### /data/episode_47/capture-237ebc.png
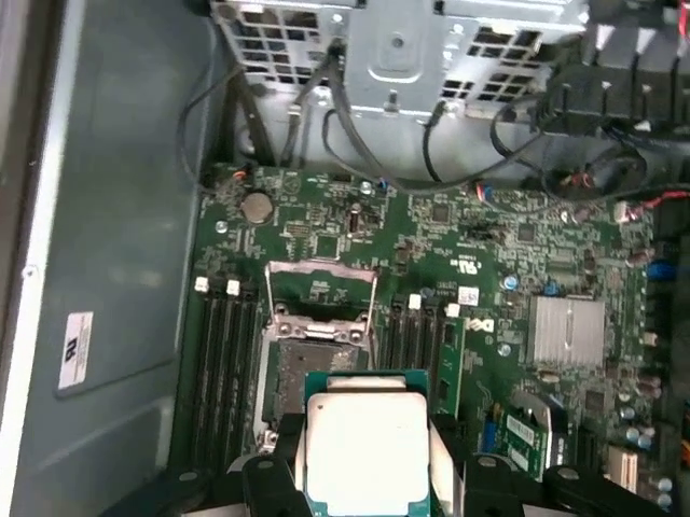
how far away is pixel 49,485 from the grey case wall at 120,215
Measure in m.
0.116 metres
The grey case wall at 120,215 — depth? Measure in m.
0.199 metres
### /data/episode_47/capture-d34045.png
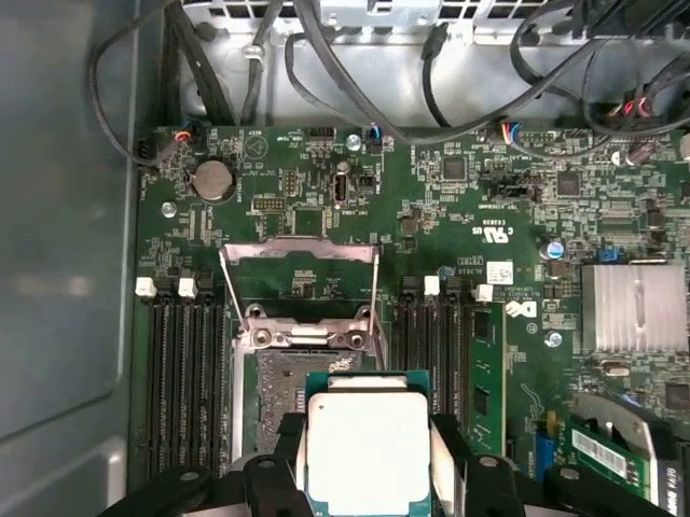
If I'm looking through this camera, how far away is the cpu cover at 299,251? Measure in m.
0.217 metres
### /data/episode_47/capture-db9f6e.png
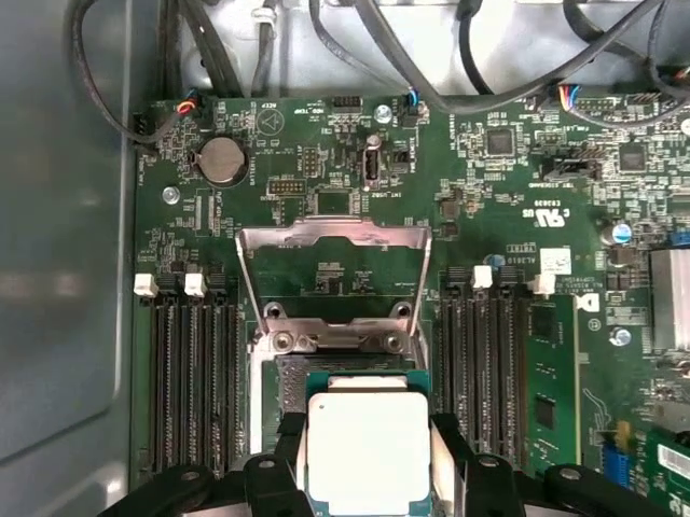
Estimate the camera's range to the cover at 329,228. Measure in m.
0.185 metres
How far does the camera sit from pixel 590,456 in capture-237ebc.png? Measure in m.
0.271 metres
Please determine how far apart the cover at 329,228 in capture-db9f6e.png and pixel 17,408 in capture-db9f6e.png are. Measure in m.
0.123 metres
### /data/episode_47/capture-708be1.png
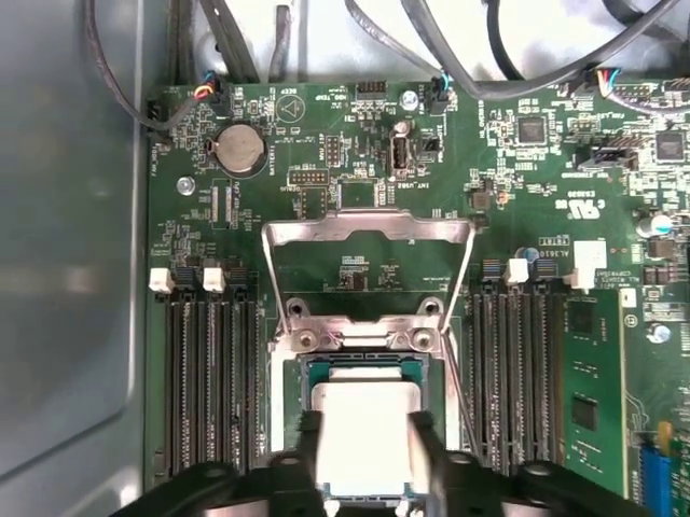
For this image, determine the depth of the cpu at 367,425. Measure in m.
0.163 metres
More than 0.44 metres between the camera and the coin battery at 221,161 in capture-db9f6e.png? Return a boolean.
false
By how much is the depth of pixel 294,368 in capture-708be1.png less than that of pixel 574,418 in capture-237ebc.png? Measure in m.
0.102 metres
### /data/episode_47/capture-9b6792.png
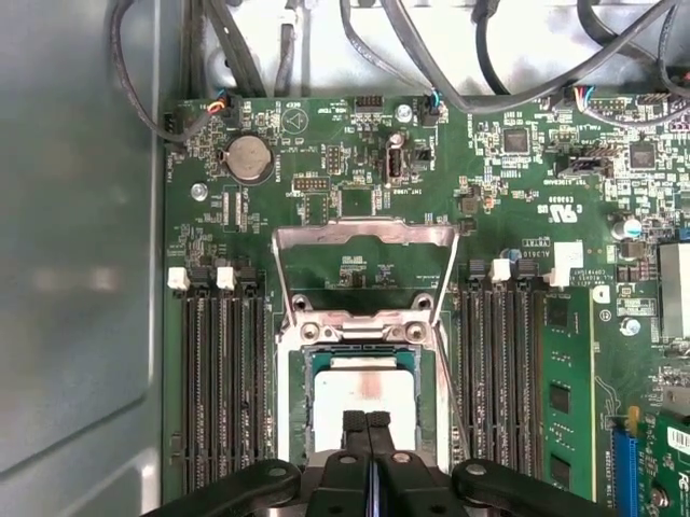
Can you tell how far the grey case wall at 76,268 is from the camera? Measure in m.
0.137 metres
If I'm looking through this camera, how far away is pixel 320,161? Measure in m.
0.197 metres
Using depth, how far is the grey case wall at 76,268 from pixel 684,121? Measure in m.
0.261 metres
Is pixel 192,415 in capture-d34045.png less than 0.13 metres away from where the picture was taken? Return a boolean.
false
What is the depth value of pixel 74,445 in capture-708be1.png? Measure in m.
0.134 metres
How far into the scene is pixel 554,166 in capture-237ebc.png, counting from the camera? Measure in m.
0.294 metres
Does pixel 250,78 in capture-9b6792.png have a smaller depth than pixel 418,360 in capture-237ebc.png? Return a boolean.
true
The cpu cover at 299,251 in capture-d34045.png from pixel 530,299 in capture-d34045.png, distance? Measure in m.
0.119 metres
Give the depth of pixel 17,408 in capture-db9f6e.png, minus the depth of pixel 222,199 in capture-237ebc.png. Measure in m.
-0.165 metres
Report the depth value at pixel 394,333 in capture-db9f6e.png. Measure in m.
0.177 metres
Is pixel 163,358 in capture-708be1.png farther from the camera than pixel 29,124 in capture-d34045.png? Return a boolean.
true
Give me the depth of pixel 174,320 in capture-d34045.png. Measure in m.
0.213 metres
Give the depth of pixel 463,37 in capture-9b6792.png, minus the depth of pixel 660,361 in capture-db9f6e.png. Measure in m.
0.029 metres
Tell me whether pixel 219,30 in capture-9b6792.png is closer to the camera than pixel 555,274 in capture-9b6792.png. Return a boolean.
false
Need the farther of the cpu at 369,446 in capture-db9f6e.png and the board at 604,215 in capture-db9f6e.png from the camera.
the board
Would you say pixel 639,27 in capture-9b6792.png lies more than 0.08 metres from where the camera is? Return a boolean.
true
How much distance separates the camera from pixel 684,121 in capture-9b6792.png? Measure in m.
0.197 metres
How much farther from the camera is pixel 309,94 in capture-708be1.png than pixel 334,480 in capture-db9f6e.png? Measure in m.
0.031 metres
